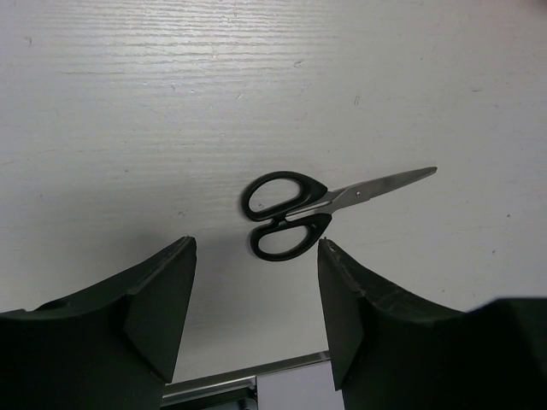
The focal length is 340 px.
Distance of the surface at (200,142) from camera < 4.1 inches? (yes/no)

no

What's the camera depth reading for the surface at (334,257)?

4.6 inches.

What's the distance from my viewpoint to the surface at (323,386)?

Approximately 11.5 inches.

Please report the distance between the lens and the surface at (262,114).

About 8.6 inches from the camera.

